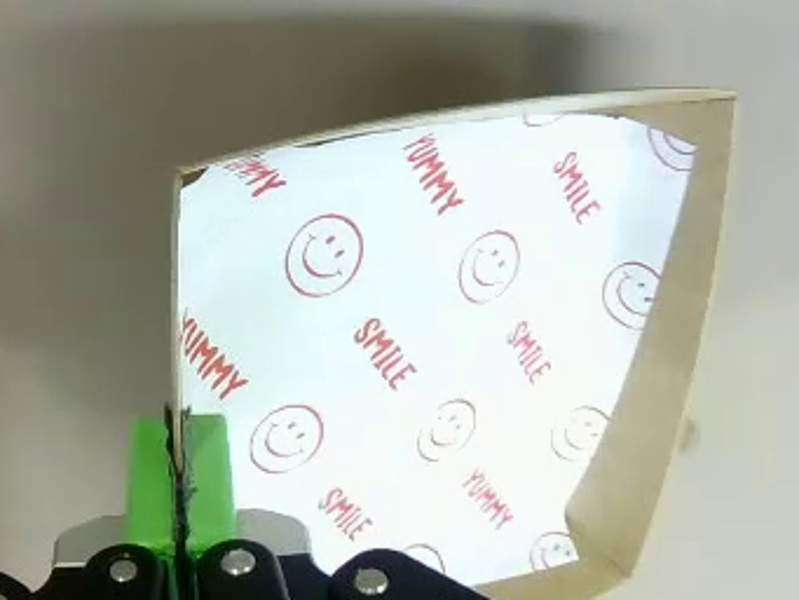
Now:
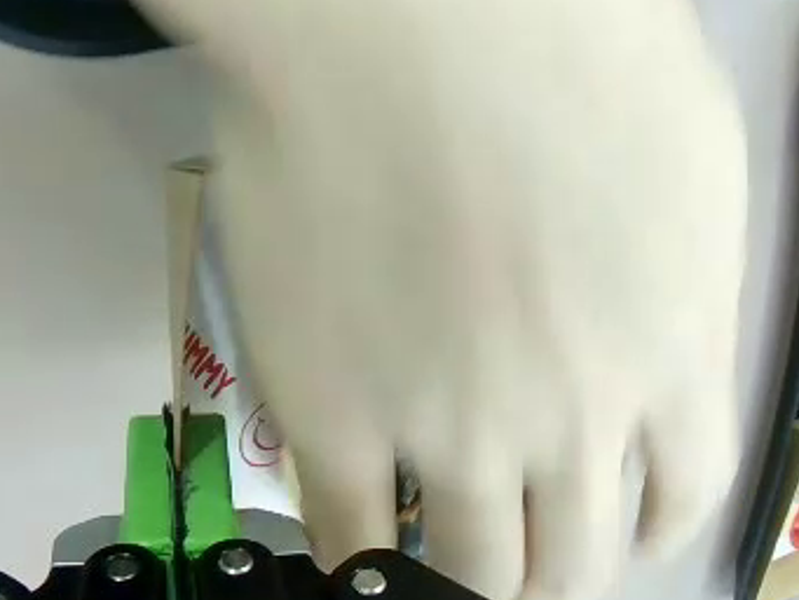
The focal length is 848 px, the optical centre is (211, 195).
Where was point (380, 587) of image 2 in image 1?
on the gripper
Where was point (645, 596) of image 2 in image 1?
out of view
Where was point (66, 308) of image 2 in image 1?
hidden
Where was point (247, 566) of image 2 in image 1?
on the gripper
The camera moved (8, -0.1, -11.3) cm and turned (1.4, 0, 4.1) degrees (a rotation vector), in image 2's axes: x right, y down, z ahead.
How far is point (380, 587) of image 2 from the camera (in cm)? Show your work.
In image 1: it moves with the camera, so can't triangulate
Estimated depth ~ 9.8 cm
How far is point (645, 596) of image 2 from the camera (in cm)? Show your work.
In image 1: out of view, so can't triangulate
Estimated depth ~ 43.4 cm
